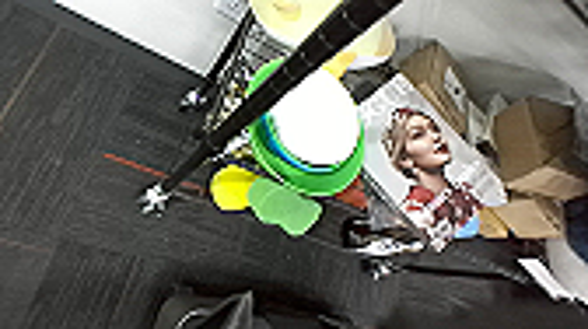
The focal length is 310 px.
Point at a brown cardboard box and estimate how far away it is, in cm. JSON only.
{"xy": [533, 124], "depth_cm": 59.2}
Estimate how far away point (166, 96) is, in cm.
100.8
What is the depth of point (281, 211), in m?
0.778
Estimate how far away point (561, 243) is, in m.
0.667
